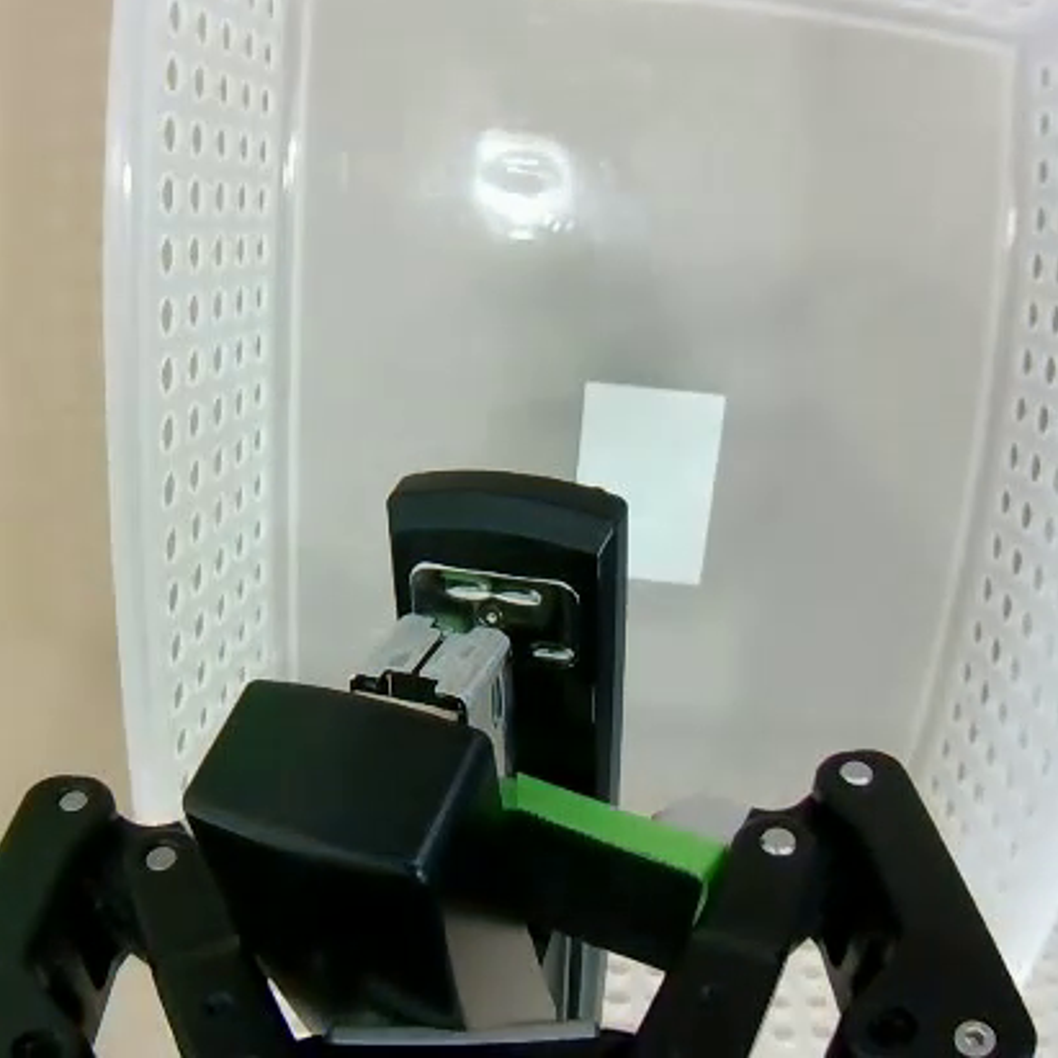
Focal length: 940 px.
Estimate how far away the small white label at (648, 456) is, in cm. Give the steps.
Physical size ≈ 5.0 cm
Opposite edges: (636, 581), (655, 389)
Size in the image = √((655 - 636)² + (581 - 389)²) = 193 px
Depth = focal length × physical size / size in the image = 940 × 5.0 / 193 = 24.4 cm
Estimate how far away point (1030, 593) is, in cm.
19.5
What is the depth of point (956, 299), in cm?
21.1
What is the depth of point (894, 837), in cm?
10.4
